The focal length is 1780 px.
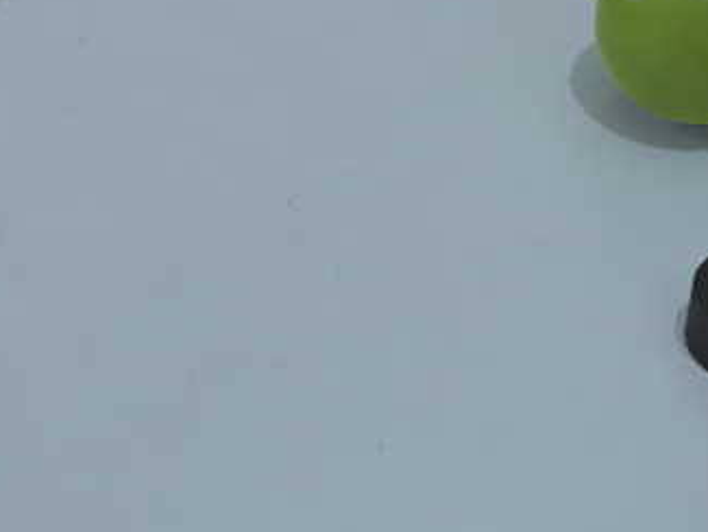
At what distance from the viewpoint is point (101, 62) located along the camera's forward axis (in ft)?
1.96

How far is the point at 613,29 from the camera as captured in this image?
0.55 meters

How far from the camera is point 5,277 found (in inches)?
20.32

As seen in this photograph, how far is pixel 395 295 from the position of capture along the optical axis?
1.678 feet

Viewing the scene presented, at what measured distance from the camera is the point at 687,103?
54.7cm
